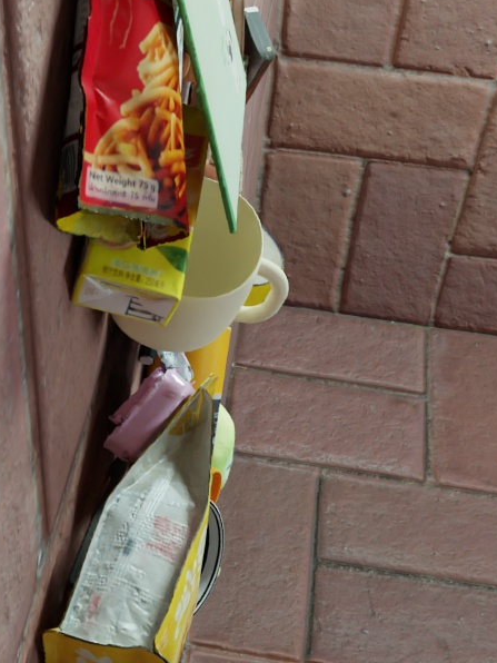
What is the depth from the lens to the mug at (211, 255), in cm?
67.3
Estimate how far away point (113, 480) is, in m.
0.770
